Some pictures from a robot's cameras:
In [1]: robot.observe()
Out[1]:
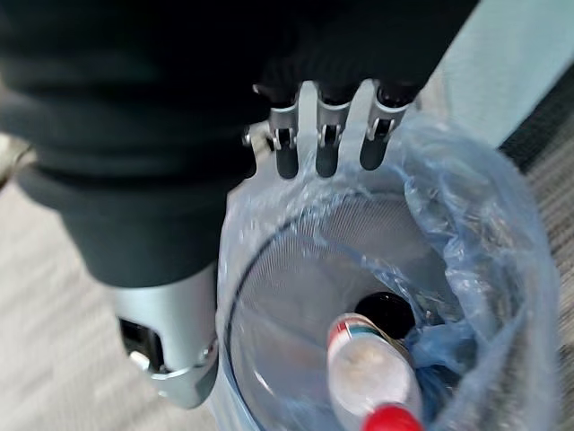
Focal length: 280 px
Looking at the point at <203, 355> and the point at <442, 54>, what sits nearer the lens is the point at <442, 54>.
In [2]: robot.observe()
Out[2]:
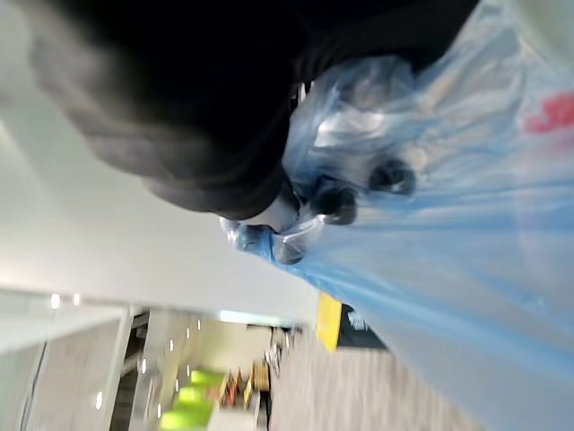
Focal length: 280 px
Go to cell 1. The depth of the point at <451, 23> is 6 cm.
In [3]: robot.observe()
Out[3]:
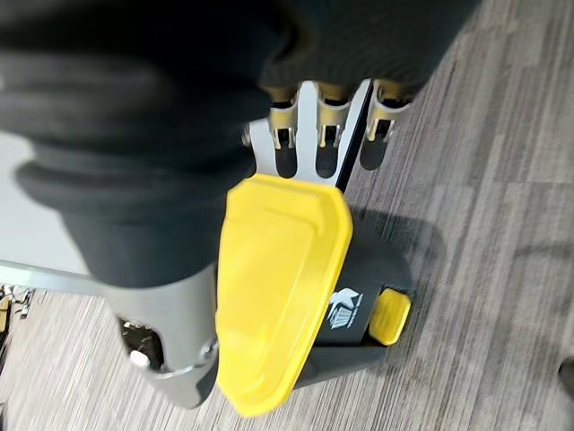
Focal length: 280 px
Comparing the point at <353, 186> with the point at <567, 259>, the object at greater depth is the point at <353, 186>.
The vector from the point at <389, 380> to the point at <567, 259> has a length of 39 cm.
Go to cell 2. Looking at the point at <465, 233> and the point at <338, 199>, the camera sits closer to the point at <338, 199>.
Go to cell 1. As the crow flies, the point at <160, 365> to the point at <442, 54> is 12 cm.
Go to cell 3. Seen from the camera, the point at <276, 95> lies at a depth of 12 cm.
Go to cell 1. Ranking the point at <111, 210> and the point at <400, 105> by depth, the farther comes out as the point at <400, 105>.
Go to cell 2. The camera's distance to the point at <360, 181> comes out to 12 cm.
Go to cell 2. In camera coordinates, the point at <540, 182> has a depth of 12 cm.
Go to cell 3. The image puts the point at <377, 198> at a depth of 73 cm.
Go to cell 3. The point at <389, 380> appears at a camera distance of 59 cm.
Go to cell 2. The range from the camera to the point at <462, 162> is 15 cm.
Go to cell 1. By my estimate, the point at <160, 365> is 9 cm from the camera.
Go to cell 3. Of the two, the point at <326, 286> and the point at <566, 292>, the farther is the point at <566, 292>.
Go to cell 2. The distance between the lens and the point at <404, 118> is 11 cm.
